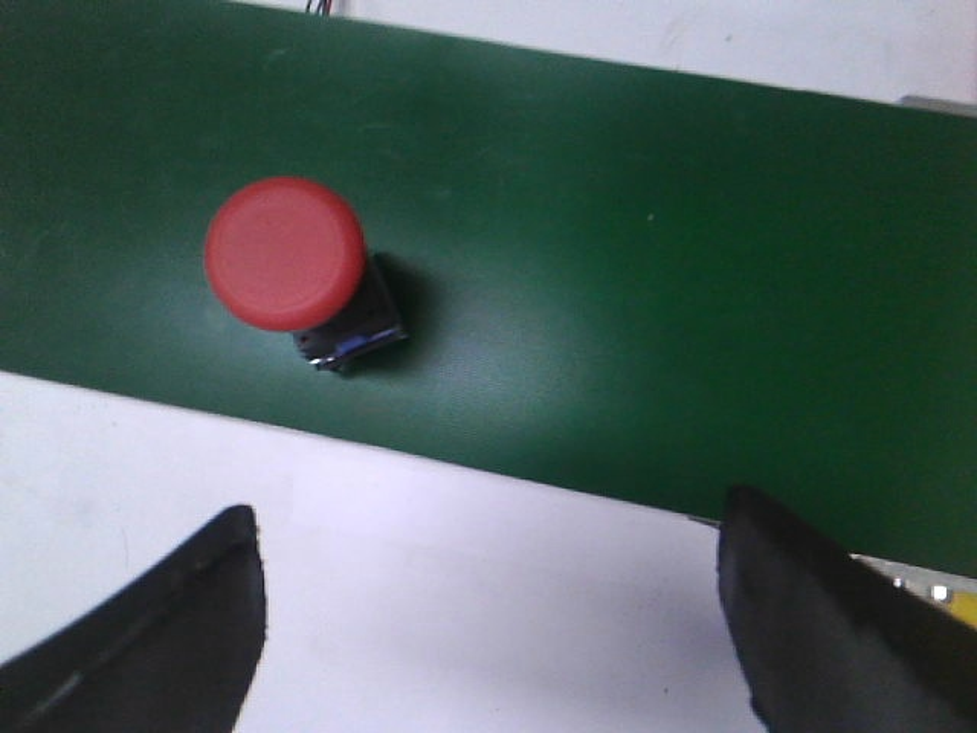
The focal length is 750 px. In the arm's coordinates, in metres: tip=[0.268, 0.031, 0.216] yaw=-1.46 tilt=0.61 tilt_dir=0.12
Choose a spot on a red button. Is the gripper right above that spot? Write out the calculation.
Red button: at (283, 251)
Where the gripper would land: (507, 548)
Error right in the picture ≈ -0.051 m
Error up in the picture ≈ 0.071 m
Picture right, in the arm's axes = (cos(yaw), sin(yaw)) = (cos(-1.46), sin(-1.46)) = (0.111, -0.994)
Picture up, in the arm's axes = (-sin(yaw), cos(yaw)) = (0.994, 0.111)
Move = error right * picture right + error up * picture up = -0.051 * (0.111, -0.994) + 0.071 * (0.994, 0.111) = (0.065, 0.059) m
New position = tip + move = (0.268, 0.031) + (0.065, 0.059) = (0.333, 0.090) m
Length of the move = sqrt(0.065^2 + 0.059^2) = 0.088 m
Lined up (within 0.02 m)? 0.088 >= 0.02, so no
